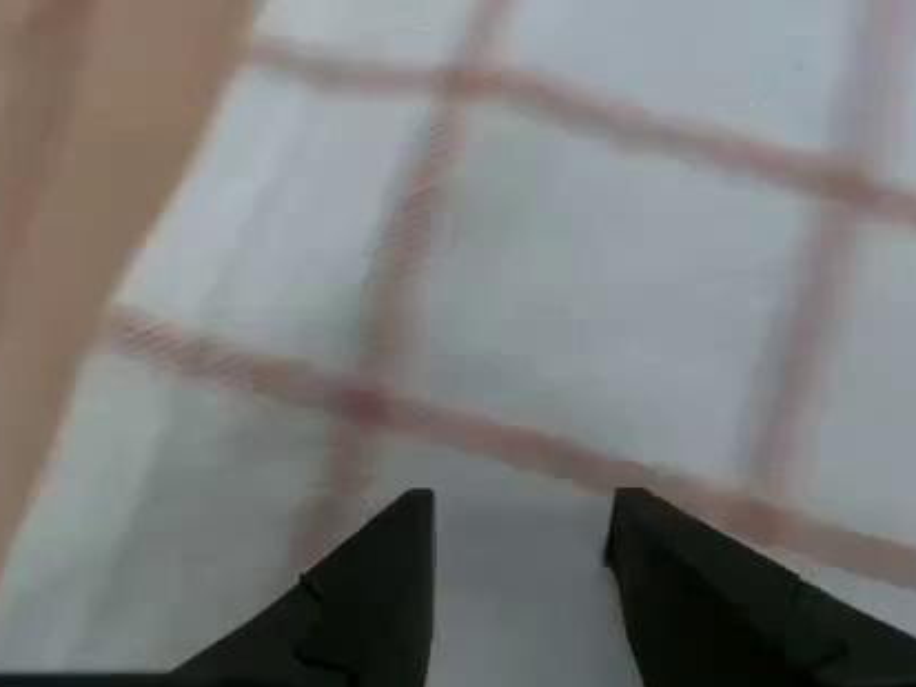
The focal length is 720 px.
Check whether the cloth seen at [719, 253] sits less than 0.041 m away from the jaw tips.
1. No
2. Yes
1. No
